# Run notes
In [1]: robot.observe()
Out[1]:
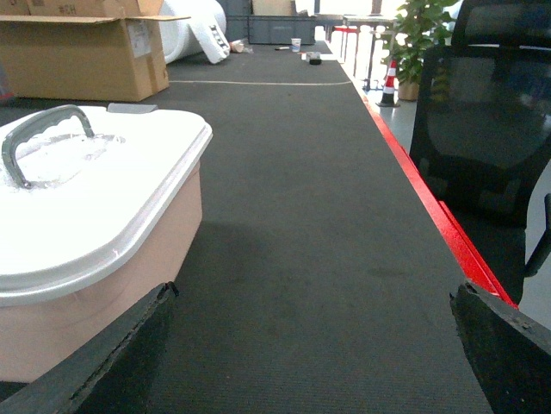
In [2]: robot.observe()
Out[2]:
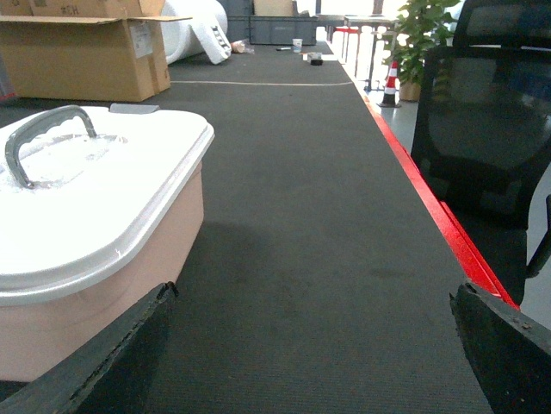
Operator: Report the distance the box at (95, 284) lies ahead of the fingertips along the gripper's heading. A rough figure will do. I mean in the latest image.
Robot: 87 mm.
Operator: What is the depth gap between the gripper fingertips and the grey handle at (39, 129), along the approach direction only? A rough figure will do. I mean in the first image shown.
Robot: 242 mm.
